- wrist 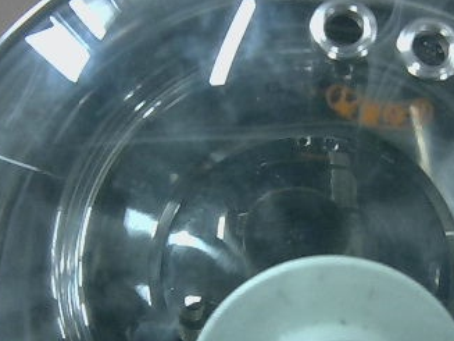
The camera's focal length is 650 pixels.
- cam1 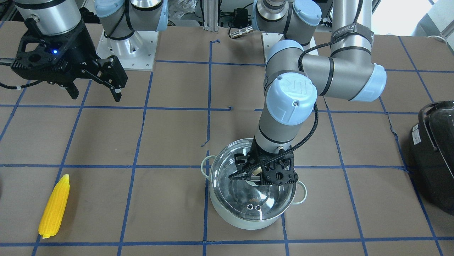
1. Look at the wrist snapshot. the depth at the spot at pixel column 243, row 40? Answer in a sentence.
Relative to the camera, the spot at pixel column 243, row 40 sits at a depth of 7.6 inches.
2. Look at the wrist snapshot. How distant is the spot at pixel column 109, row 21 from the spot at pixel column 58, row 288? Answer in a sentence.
Going straight from the spot at pixel column 58, row 288 to the spot at pixel column 109, row 21 covers 3.2 inches.
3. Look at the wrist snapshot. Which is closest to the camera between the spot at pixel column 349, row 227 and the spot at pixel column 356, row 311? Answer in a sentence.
In the comparison between the spot at pixel column 349, row 227 and the spot at pixel column 356, row 311, the closer to the camera is the spot at pixel column 356, row 311.
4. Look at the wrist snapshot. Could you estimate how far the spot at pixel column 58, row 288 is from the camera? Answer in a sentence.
Relative to the camera, the spot at pixel column 58, row 288 sits at a depth of 8.1 inches.
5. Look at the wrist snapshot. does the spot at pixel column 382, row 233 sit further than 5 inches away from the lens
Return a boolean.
true
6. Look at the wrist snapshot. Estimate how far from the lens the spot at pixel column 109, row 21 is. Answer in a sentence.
The distance between the lens and the spot at pixel column 109, row 21 is 7.3 inches.
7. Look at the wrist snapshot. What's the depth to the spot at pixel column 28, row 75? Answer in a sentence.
The distance from the camera to the spot at pixel column 28, row 75 is 7.2 inches.
